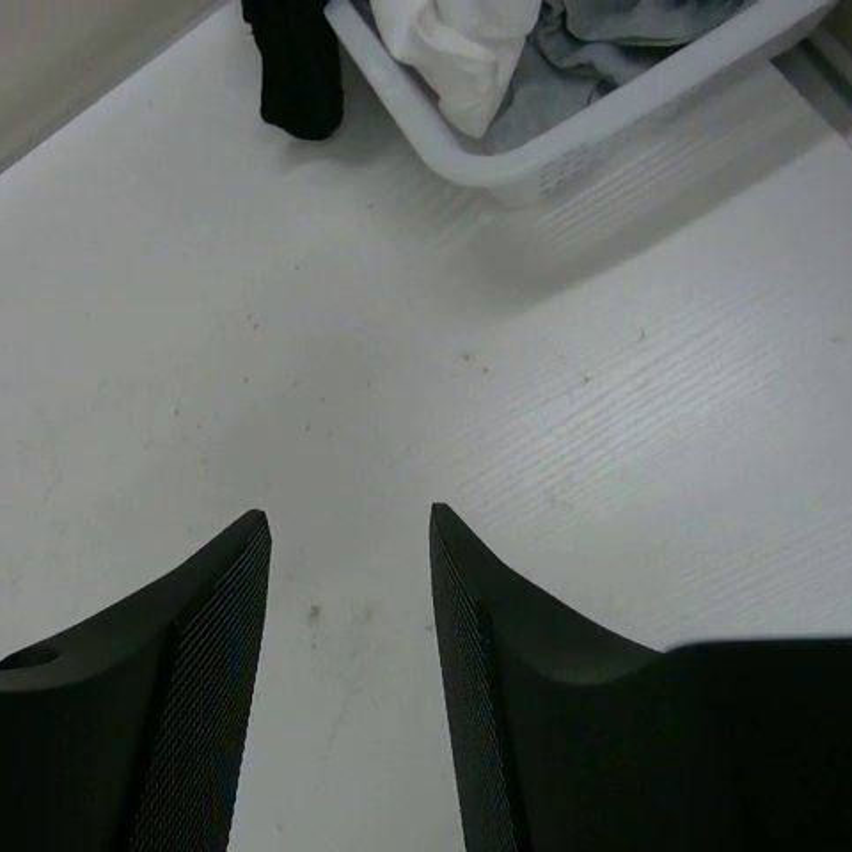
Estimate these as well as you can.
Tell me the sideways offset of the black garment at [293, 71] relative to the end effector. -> The left-right offset of the black garment at [293, 71] with respect to the end effector is 1.5 inches to the left.
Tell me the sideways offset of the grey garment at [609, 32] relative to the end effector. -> The left-right offset of the grey garment at [609, 32] with respect to the end effector is 5.2 inches to the right.
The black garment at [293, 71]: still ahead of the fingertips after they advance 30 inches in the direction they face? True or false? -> false
